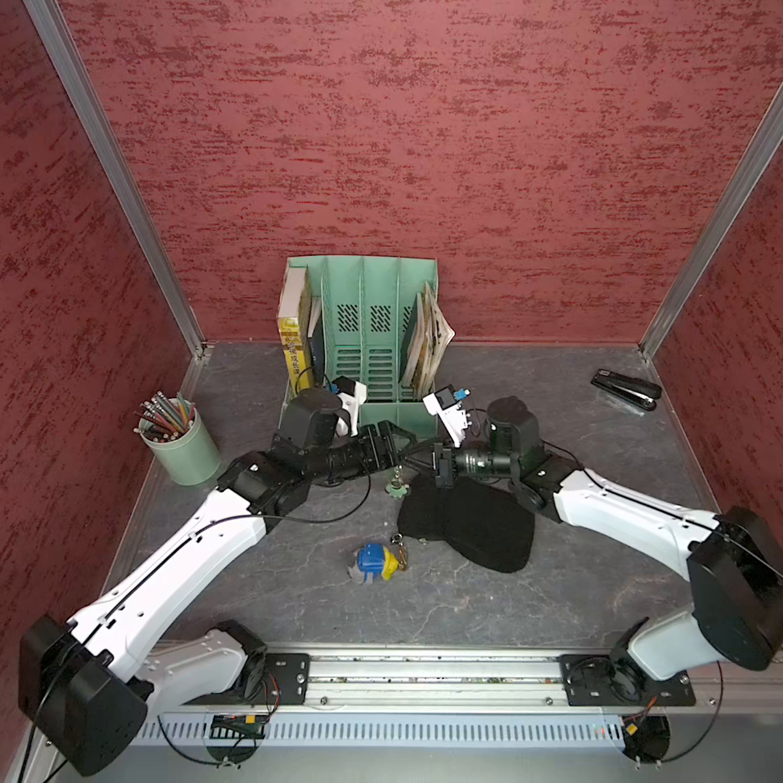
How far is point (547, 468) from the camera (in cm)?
65.3
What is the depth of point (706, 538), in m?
0.47
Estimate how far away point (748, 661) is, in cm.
45.0
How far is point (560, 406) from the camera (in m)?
1.12
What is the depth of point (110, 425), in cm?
90.9
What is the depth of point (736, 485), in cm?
95.7
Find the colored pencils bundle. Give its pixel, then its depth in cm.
(161, 417), 91.0 cm
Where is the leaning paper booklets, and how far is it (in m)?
(433, 334), 0.951 m
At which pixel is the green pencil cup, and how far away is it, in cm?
(192, 457), 91.6 cm
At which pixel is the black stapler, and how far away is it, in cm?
(646, 394), 109.8 cm
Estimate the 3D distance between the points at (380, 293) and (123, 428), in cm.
60.1
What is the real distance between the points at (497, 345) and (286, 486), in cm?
84.4
